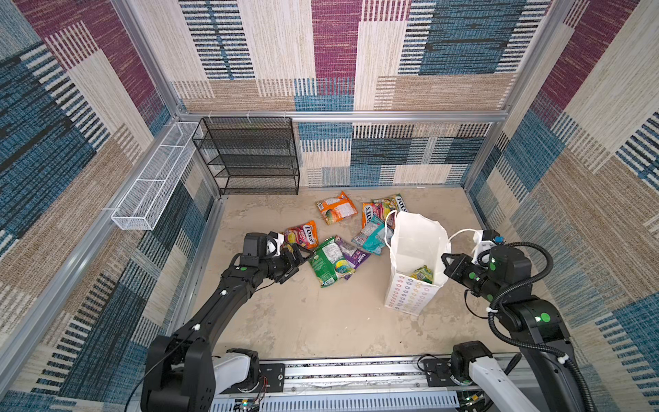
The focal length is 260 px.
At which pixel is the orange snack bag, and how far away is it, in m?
(335, 209), 1.117 m
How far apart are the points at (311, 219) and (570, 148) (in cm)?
89.2
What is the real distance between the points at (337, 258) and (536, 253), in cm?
66.4
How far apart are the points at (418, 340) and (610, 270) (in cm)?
51.5
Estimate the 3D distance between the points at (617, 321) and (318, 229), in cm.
89.9
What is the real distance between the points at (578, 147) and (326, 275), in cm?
81.9
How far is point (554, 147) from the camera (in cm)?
78.2
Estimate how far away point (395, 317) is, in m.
0.859
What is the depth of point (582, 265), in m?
0.702
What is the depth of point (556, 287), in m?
0.788
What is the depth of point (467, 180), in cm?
124.4
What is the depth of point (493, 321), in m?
0.490
